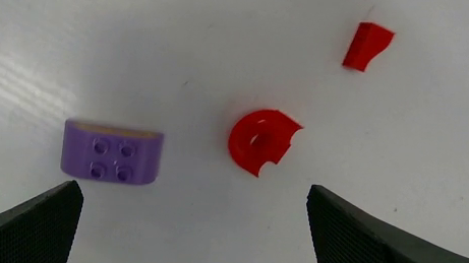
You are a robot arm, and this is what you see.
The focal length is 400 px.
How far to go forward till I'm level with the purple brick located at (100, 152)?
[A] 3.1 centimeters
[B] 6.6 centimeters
B

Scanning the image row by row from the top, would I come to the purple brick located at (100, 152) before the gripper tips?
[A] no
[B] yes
B

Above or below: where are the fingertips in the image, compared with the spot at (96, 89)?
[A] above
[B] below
B

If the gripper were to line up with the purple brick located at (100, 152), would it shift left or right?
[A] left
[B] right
A

